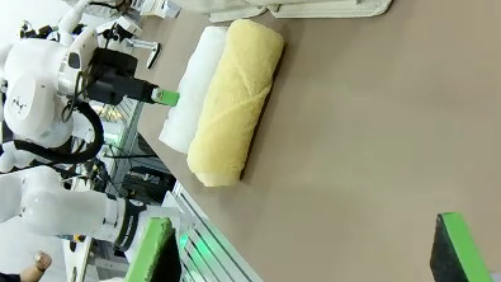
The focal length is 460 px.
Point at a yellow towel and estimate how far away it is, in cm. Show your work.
Location: (242, 78)
Edges: (206, 184), (261, 24)
Size in pixels = √((261 − 206)² + (184 − 24)²) = 169 px
Real size ≈ 22.1 cm
Depth = focal length × real size / size in pixels = 460 × 22.1 / 169 = 60.2 cm
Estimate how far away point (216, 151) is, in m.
0.580
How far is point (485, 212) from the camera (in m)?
0.309
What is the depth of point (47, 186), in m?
0.895
